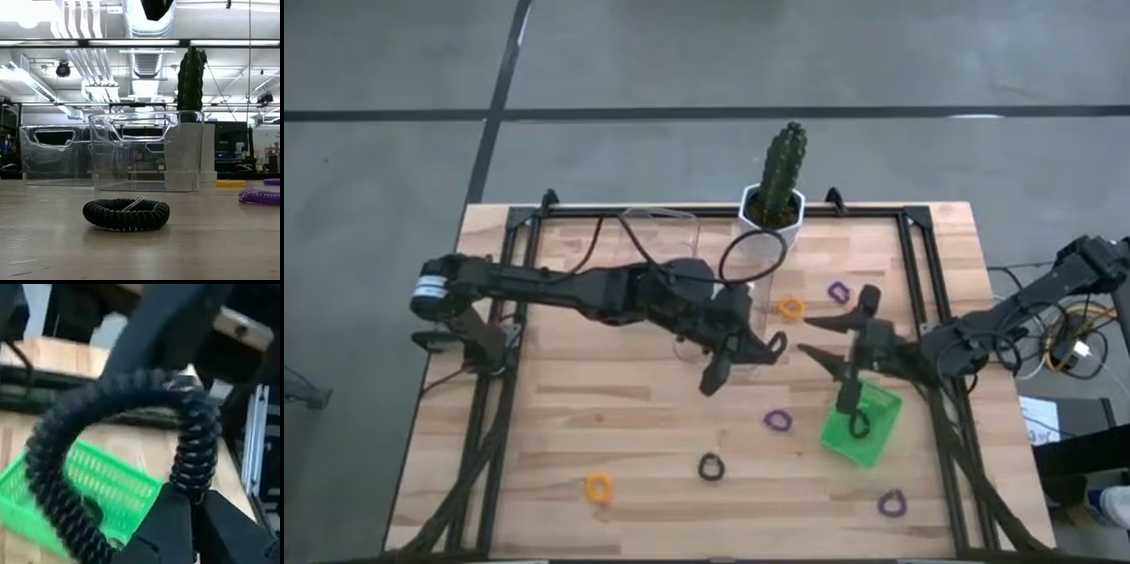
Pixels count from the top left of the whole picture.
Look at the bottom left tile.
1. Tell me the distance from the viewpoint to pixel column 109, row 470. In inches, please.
17.7 inches.
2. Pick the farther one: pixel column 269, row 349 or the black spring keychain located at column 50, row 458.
Pixel column 269, row 349.
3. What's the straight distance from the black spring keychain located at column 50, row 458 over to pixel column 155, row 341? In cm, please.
6.6 centimeters.
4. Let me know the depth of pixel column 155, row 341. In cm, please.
14.2 centimeters.
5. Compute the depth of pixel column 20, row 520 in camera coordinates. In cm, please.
38.3 centimeters.
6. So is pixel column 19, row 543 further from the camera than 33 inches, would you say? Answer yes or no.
No.
